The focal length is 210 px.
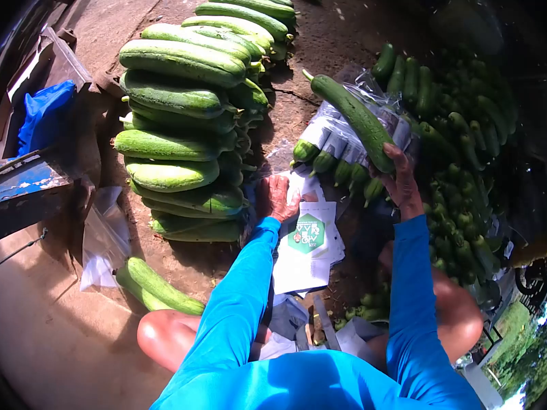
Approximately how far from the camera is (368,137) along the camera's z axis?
33.8 centimetres

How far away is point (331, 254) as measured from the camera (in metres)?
0.635

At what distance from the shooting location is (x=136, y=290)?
1.760 ft

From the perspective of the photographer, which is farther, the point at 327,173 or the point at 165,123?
the point at 327,173

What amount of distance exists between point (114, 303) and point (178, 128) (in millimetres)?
795

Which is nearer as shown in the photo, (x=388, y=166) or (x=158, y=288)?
(x=388, y=166)

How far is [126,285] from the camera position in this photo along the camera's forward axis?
21.34 inches

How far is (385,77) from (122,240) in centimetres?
103.1

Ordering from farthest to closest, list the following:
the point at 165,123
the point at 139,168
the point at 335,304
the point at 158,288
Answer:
the point at 335,304, the point at 158,288, the point at 139,168, the point at 165,123

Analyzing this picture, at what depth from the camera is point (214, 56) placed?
212mm

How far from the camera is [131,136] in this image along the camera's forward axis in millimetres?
308

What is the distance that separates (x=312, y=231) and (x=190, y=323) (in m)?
0.419

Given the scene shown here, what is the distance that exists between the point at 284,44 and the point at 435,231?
0.756 meters

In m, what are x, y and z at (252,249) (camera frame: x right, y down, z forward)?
(-0.046, 0.097, 0.454)

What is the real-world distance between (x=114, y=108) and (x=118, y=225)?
15.72 inches

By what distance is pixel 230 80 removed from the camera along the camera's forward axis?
236 millimetres

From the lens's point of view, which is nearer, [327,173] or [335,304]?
[327,173]

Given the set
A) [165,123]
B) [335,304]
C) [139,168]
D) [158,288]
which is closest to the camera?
[165,123]

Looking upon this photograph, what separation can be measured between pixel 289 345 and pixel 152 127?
1.888ft

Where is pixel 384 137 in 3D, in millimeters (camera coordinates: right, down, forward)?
(195, -121, 322)

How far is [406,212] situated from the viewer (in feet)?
1.120

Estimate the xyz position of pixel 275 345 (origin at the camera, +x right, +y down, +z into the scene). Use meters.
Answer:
(0.002, 0.343, 0.428)

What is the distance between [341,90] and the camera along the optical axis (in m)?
0.348
